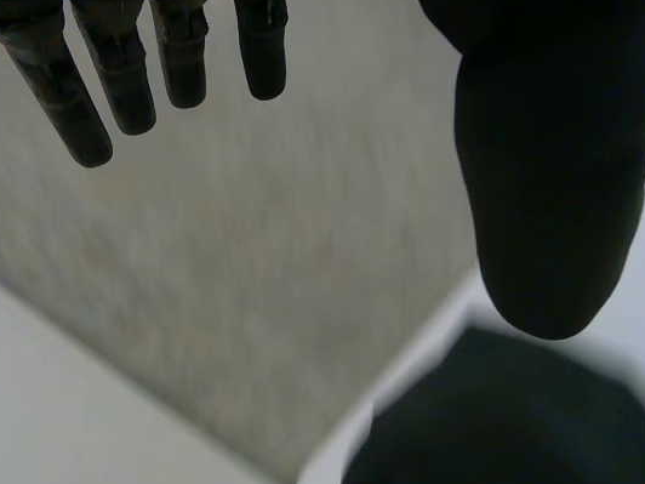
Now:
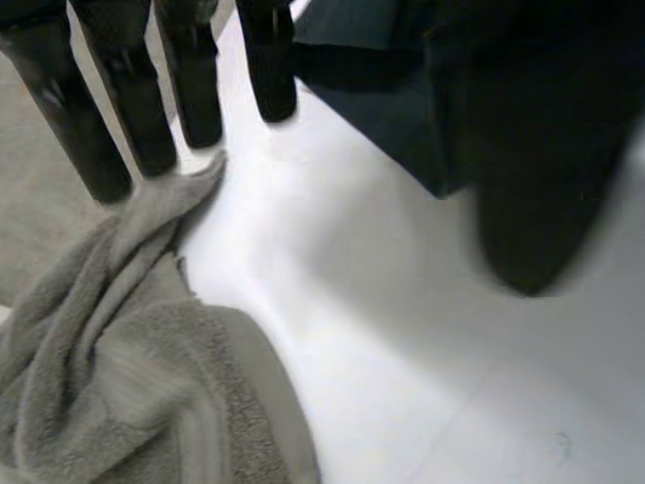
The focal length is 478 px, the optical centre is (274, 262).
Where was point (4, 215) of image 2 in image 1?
[264, 371]
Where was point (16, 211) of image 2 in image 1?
[276, 370]
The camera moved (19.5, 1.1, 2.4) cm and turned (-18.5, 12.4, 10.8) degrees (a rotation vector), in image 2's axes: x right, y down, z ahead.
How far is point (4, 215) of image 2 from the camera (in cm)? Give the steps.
Same point in image 1: (264, 371)
Lens distortion: small
With the camera's turn undone = (264, 371) rotated by (18.5, -12.4, -10.8) degrees = (166, 226)
Shift in x = 166 − 4 = 162 px
Pixels from centre = 166 − 274 = -108 px
Depth = (focal length × move right − pixels from centre × move ahead) ÷ shift = (478 × 19.5 − (-108) × 2.4) ÷ 162 = (9321 − (-259.2)) ÷ 162 = 9580.2 ÷ 162 = 59.1 cm
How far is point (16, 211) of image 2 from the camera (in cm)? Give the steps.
Same point in image 1: (276, 370)
Lens distortion: small
With the camera's turn undone = (276, 370) rotated by (18.5, -12.4, -10.8) degrees = (178, 222)
Shift in x = 178 − 16 = 162 px
Pixels from centre = 178 − 274 = -96 px
Depth = (focal length × move right − pixels from centre × move ahead) ÷ shift = (478 × 19.5 − (-96) × 2.4) ÷ 162 = (9321 − (-230.4)) ÷ 162 = 9551.4 ÷ 162 = 59.0 cm
